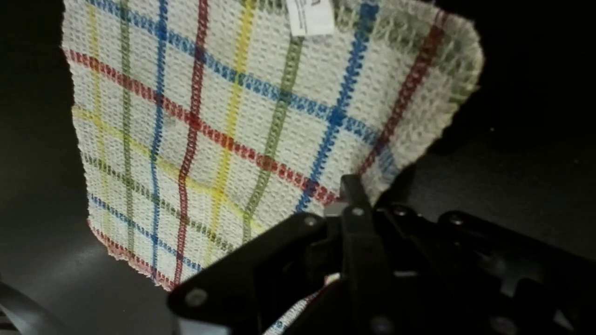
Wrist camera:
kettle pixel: Not in the image
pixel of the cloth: <209, 125>
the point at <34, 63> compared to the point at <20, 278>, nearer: The point at <34, 63>
